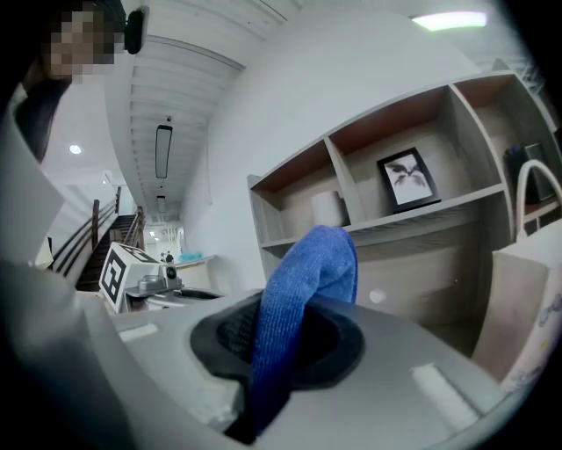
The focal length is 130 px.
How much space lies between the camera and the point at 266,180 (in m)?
0.429

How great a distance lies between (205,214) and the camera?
1.504 meters

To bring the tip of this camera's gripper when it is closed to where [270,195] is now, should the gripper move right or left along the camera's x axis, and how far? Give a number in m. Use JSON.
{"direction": "left", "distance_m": 0.040}

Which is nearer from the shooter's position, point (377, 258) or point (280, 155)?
point (377, 258)

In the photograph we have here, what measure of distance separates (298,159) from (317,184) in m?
0.130

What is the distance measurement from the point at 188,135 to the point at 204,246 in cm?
174.0

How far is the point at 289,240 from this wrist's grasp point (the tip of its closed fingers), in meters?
0.252

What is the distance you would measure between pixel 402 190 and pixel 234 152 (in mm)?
1058

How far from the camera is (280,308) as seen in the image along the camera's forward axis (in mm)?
66

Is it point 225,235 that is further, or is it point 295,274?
point 225,235

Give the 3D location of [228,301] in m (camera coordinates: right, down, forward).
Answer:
(-0.033, 0.048, 0.073)

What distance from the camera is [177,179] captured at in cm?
244.9

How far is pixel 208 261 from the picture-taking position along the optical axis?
154.0 cm

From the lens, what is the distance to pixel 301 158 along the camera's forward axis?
13.26 inches

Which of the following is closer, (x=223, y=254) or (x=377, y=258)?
(x=377, y=258)

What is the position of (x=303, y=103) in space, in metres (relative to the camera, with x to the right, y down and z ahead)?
(0.100, -0.557, 0.472)

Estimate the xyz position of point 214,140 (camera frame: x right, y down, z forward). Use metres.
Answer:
(-0.753, -0.961, 1.246)

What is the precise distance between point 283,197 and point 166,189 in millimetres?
3629

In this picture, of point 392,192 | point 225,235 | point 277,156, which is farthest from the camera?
point 225,235

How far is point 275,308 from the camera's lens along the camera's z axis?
2.63 inches

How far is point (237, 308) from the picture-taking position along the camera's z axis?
66 mm

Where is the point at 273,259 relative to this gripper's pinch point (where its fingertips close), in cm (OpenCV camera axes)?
(-2.2, 7.2, 36.6)

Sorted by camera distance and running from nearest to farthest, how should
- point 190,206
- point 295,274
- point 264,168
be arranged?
1. point 295,274
2. point 264,168
3. point 190,206

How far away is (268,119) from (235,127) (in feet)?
1.451

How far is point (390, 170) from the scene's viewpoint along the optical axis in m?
0.266

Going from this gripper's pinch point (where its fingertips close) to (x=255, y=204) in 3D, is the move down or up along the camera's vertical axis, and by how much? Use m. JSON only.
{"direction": "up", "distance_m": 0.130}
